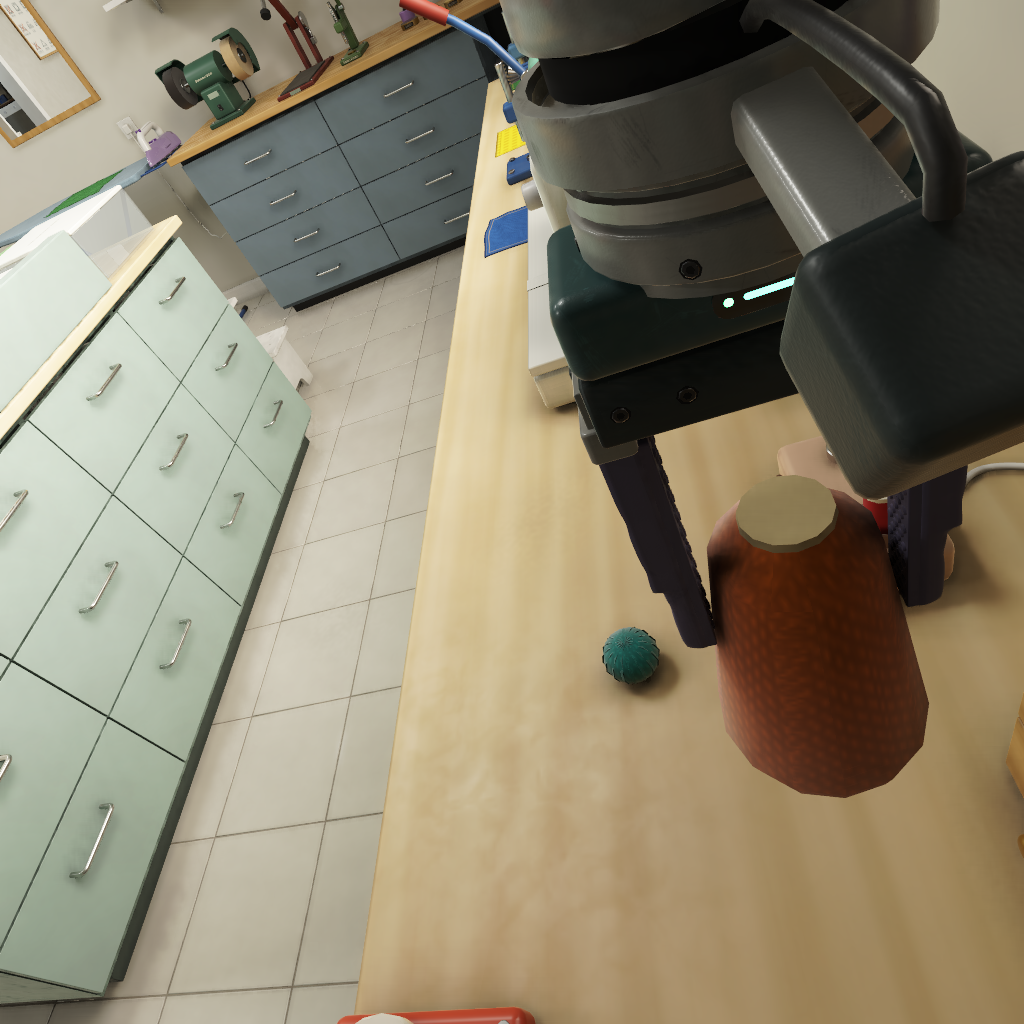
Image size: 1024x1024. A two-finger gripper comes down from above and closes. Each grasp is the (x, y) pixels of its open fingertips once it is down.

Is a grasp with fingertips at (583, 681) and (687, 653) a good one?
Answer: Yes

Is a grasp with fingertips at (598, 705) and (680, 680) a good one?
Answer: No

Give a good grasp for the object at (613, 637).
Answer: [[598, 682], [672, 646]]

